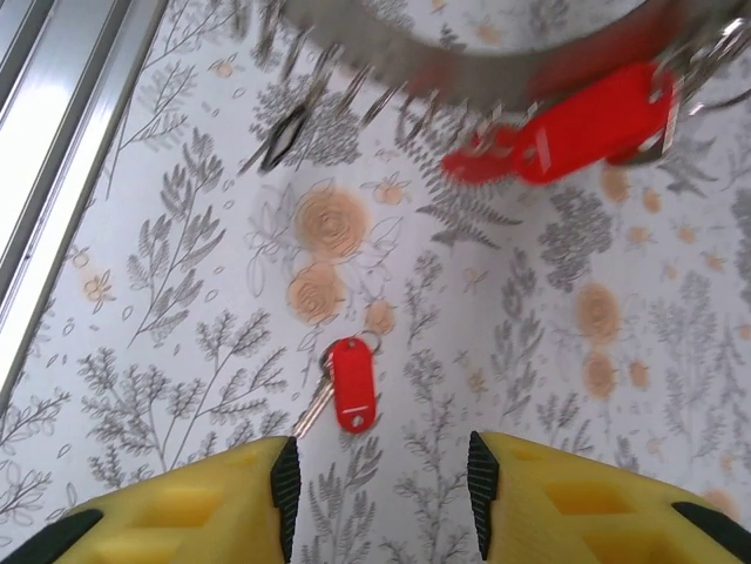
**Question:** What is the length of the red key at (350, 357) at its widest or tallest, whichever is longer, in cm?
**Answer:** about 4.8 cm

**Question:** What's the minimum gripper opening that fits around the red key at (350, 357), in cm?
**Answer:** about 2.2 cm

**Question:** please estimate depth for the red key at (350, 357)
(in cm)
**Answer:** about 23.8 cm

